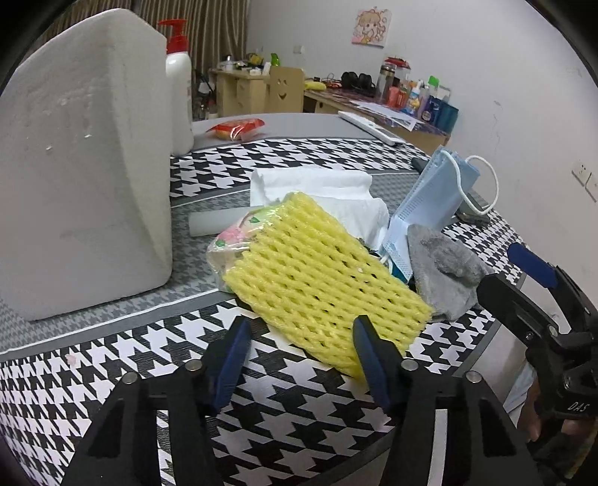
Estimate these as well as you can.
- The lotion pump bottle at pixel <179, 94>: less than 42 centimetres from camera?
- yes
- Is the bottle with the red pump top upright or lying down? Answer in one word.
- Upright
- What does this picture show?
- It shows black and blue gripper fingers in front of a cluttered table with a houndstooth-patterned cover, in a room with more furniture behind.
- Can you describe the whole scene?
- A table with a black, white and grey patterned cover holds a yellow foam net, a blue face mask, cloths, a red packet and a large white block-like object. Gripper fingers with blue tips reach in from the bottom, and another similar gripper is at the right. Behind the table are wooden desks with bottles and other items, curtains, and a white wall with a cartoon picture on it.
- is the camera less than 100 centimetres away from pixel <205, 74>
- no
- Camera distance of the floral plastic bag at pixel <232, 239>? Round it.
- 13 centimetres
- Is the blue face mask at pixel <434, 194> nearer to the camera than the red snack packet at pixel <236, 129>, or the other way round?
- the blue face mask
